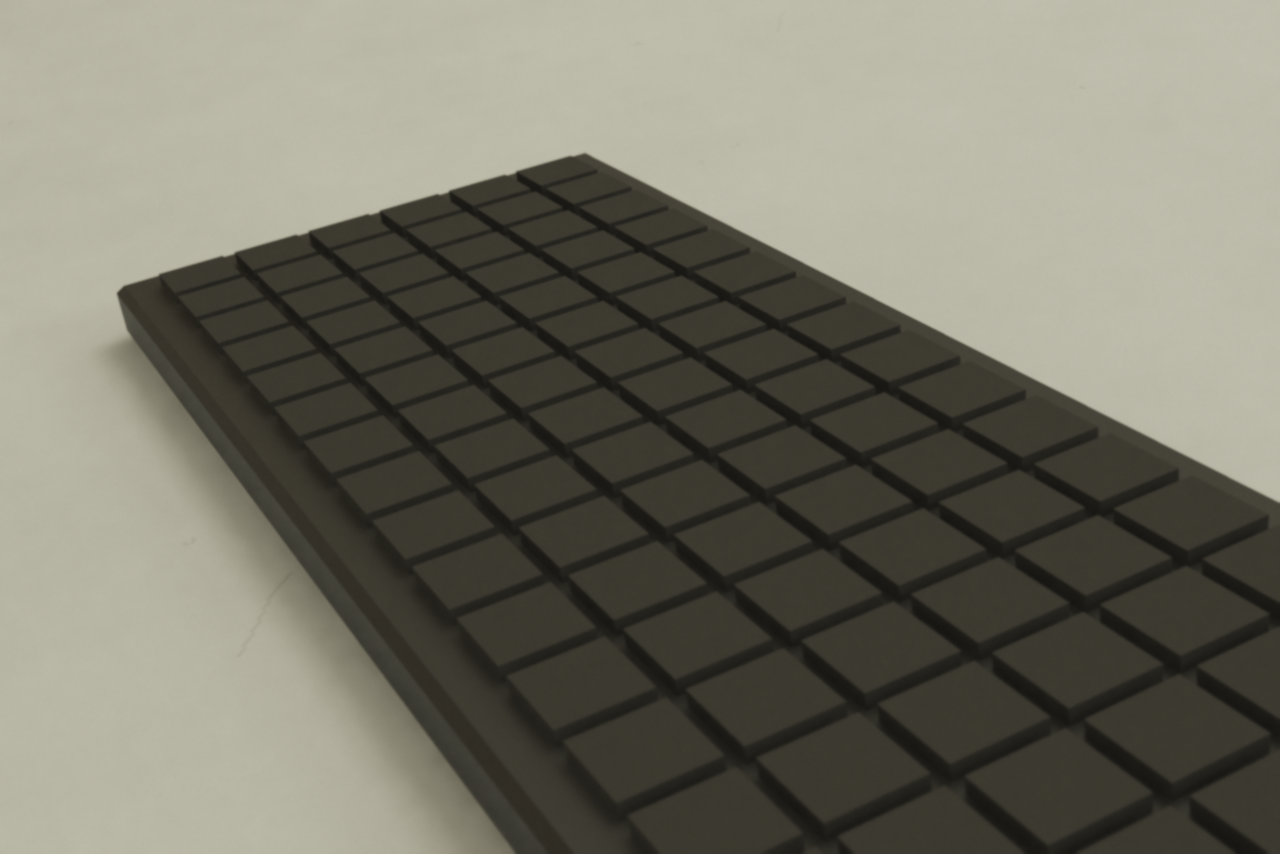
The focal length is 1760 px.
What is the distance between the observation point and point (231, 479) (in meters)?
0.359

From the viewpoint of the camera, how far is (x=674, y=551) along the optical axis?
0.283 metres

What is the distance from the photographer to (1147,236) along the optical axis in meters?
0.409

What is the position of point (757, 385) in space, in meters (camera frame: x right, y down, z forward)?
(0.022, -0.008, 0.327)

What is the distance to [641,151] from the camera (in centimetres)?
51.4

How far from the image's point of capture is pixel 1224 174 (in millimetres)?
437

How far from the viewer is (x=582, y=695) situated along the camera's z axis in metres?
0.246

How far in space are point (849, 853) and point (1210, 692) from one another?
0.187ft

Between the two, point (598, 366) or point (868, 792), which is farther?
point (598, 366)

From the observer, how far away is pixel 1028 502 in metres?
0.277

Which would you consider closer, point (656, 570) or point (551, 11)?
point (656, 570)

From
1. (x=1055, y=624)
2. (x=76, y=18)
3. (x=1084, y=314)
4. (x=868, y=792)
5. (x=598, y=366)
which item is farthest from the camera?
(x=76, y=18)

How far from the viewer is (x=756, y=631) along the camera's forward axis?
25.5cm

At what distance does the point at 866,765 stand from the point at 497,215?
9.22 inches

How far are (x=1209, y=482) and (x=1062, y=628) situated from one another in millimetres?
51

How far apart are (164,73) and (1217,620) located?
20.87 inches

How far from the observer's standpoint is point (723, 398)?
0.324 metres

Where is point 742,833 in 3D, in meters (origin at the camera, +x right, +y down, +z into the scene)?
(0.013, 0.050, 0.216)

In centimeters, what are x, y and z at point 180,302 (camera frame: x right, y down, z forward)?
(-10.6, -2.9, 40.8)

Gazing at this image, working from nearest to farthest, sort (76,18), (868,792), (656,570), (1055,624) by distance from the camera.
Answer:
(868,792) < (1055,624) < (656,570) < (76,18)

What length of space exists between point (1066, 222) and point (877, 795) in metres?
0.236
